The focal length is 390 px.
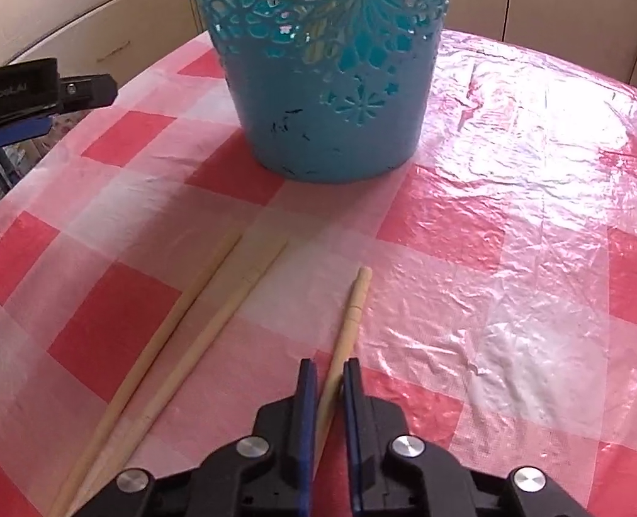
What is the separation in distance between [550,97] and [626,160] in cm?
7.8

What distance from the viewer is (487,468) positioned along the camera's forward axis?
101 mm

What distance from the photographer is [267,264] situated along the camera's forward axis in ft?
0.526

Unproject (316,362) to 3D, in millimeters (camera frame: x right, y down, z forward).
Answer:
(-1, 36, 132)

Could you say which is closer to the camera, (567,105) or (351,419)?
(351,419)

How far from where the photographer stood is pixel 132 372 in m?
0.130

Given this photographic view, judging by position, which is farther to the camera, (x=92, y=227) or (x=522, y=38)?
(x=522, y=38)

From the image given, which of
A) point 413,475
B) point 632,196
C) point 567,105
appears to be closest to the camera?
point 413,475

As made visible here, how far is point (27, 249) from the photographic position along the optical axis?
7.13 inches

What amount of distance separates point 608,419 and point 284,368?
121 millimetres

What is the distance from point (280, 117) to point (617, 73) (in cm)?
103.4

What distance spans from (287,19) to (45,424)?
0.598 ft

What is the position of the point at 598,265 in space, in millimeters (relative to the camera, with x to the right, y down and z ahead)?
(128, 1, 143)

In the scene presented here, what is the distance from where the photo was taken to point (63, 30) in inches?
31.99

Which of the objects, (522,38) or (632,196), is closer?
(632,196)

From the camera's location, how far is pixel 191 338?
141mm

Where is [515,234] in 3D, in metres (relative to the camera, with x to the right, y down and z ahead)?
(0.089, -0.012, 0.159)

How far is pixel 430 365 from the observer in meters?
0.127

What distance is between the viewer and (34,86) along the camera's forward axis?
0.107 metres

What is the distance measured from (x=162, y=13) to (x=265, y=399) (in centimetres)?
145.5

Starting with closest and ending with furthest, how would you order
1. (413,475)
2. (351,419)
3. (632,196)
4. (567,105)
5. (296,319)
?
(413,475) < (351,419) < (296,319) < (632,196) < (567,105)

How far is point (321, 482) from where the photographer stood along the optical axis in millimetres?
105

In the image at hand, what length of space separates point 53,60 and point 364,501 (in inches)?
6.84
